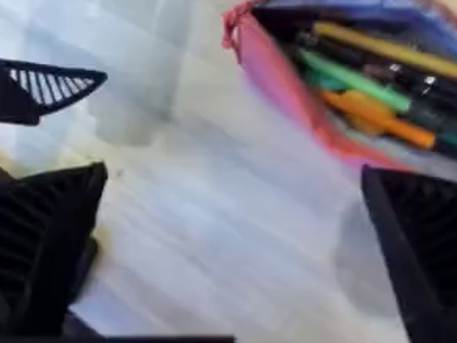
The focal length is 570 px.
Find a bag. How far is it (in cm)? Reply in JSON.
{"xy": [365, 5], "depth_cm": 36.5}
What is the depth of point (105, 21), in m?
0.565
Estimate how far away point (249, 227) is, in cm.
47.5
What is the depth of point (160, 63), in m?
0.531
